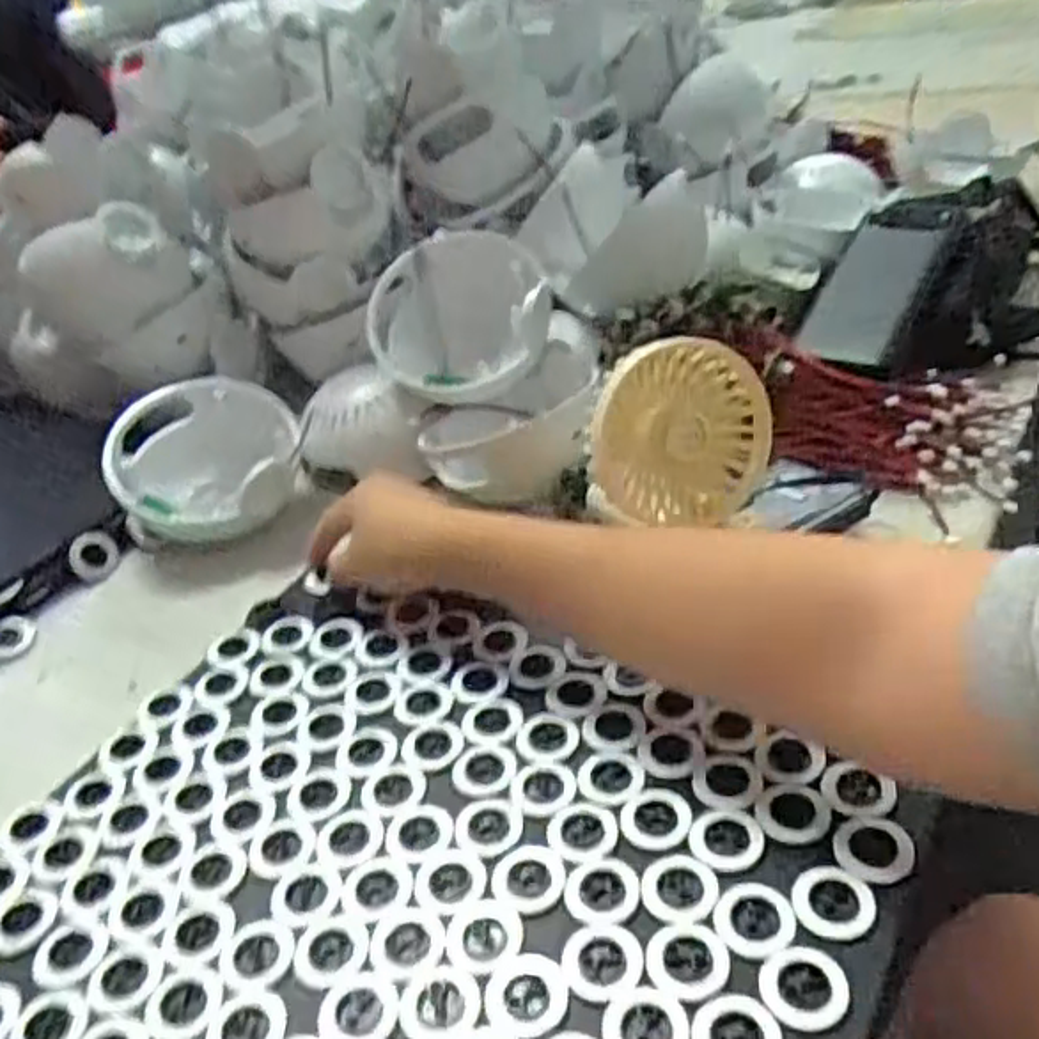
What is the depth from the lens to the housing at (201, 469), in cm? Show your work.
Edges: (100, 459), (299, 459)
Real size parallel to the image plane ≈ 12.5 cm
Size in pixels = 299 − 100 = 199 px
Focal length ≈ 1000 px
Depth = focal length × real size ÷ size in pixels = 1000 × 12.5 ÷ 199 = 62.8 cm
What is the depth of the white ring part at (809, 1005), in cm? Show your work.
Edges: (758, 988), (850, 989)
Real size parallel to the image plane ≈ 3.1 cm
Size in pixels = √((850 − 758)² + (989 − 988)²) = 92 px
Depth = focal length × real size ÷ size in pixels = 1000 × 3.1 ÷ 92 = 33.7 cm
